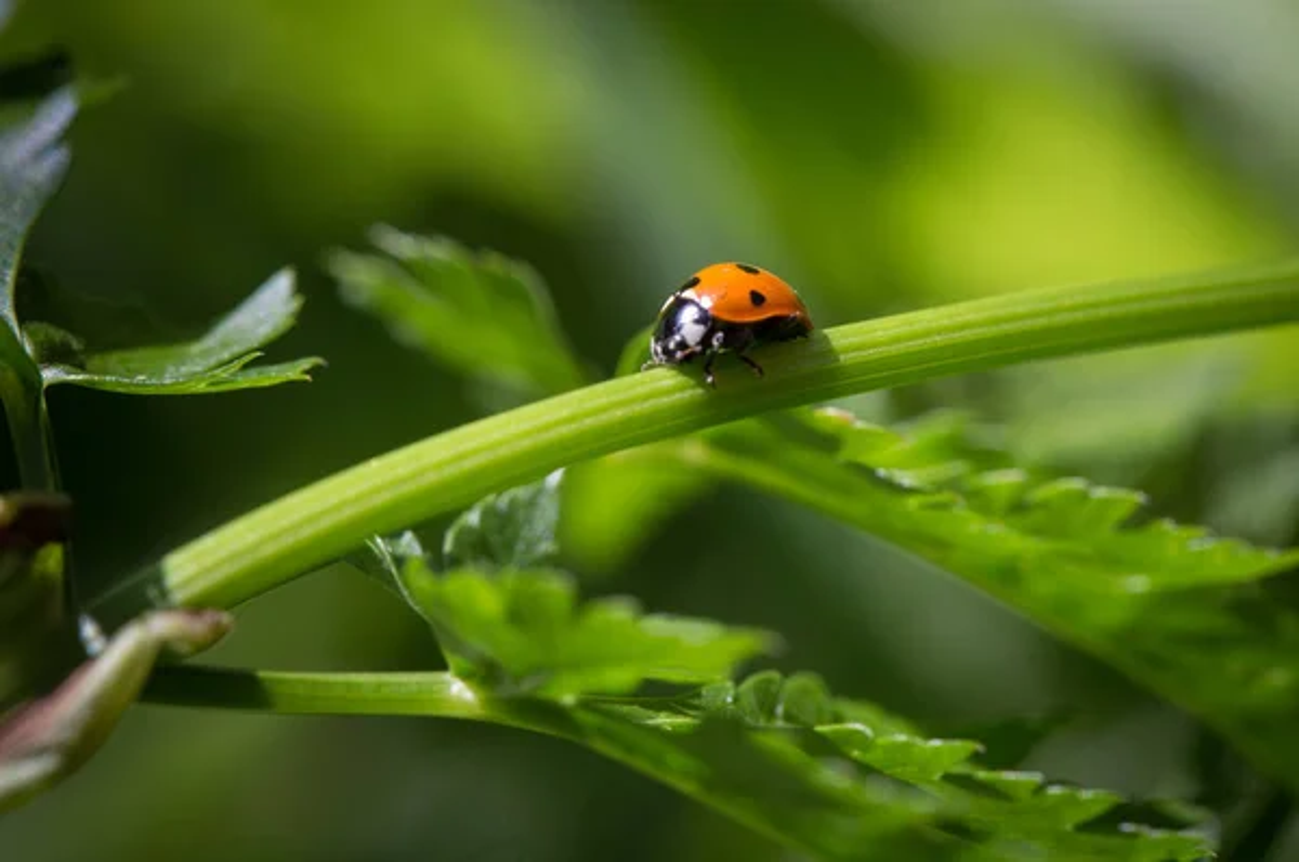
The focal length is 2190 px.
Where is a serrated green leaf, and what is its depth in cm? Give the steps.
Location: (555, 629)
Edges: (356, 559), (771, 646)
Apparent span = sqrt((771 - 356)**2 + (646 - 559)**2) = 424 px
Physical span ~ 1.6 cm
Depth = focal length * physical span / apparent span = 2190 * 1.6 / 424 = 8.3 cm
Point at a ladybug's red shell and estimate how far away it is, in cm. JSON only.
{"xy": [726, 317], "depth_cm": 10.5}
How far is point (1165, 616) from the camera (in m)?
0.107
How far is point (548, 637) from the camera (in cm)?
8.2
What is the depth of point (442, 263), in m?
0.117
